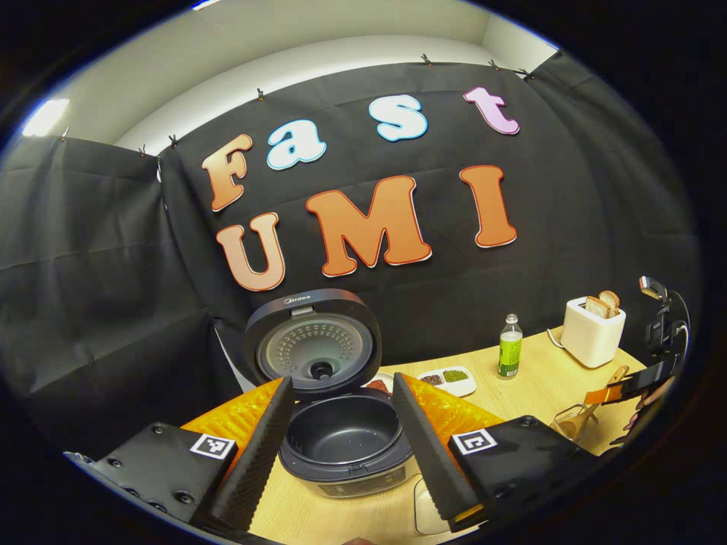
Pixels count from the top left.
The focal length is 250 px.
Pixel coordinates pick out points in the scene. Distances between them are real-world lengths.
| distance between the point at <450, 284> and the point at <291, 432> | 64.6 centimeters. |
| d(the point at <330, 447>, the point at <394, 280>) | 57.7 centimeters. |
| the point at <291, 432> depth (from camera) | 32.8 centimeters. |
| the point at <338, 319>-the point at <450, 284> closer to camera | The point at <338, 319>. |
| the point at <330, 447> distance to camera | 36.1 centimeters. |
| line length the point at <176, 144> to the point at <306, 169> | 86.4 centimeters. |
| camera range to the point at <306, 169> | 76.5 centimeters. |
